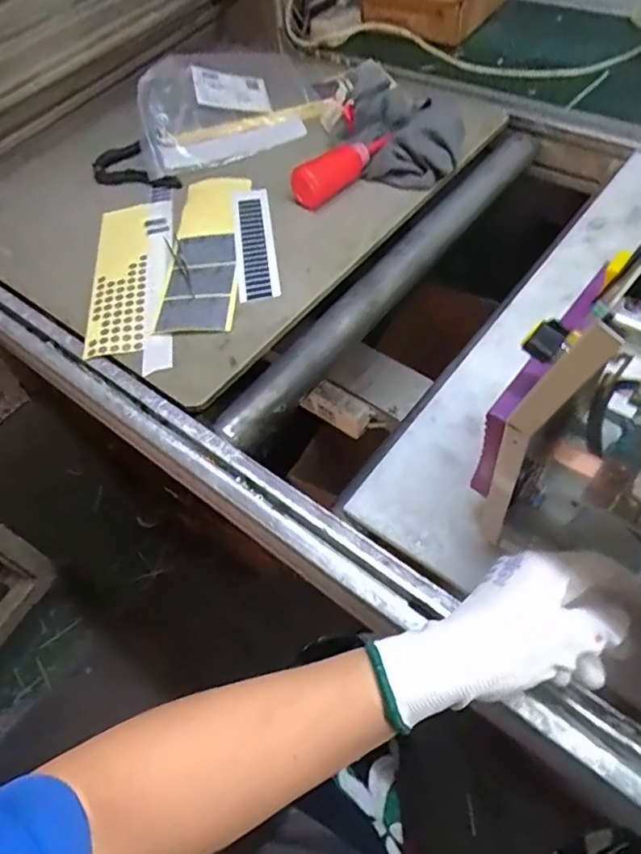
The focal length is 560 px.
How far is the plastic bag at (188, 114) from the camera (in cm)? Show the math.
Edges: (136, 99), (308, 99)
Actual size ≈ 25.1 cm
Size in pixels = 308 - 136 = 172 px
Distance from the camera = focal length × actual size / size in pixels = 560 × 25.1 / 172 = 81.7 cm
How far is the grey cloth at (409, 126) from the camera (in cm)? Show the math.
Edges: (347, 76), (461, 146)
Actual size ≈ 17.5 cm
Size in pixels = √((461 - 347)² + (146 - 76)²) = 134 px
Distance from the camera = focal length × actual size / size in pixels = 560 × 17.5 / 134 = 73.1 cm
